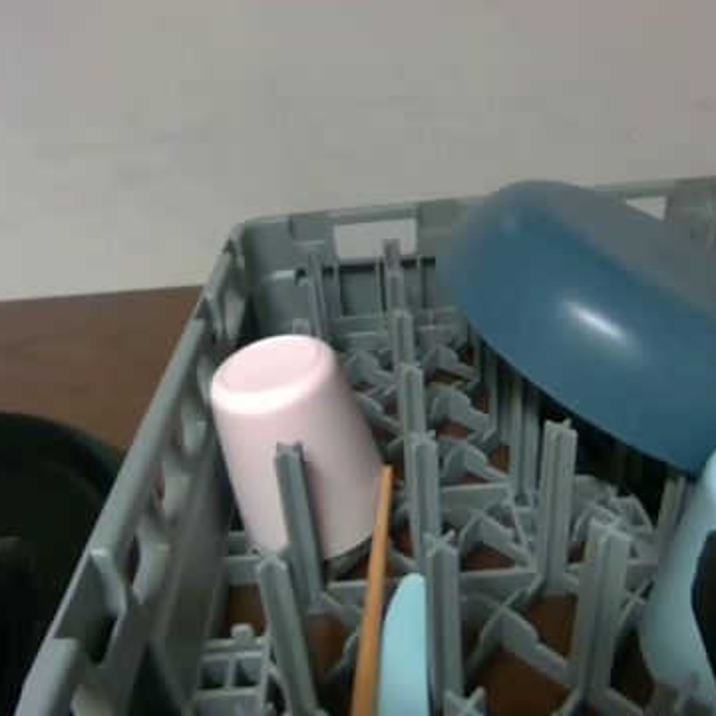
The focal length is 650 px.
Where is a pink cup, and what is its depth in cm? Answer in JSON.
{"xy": [281, 390], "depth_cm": 26.2}
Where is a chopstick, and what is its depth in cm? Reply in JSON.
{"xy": [374, 599], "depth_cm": 24.9}
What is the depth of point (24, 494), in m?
0.376
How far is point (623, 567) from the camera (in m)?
0.205
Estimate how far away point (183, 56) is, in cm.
52.8
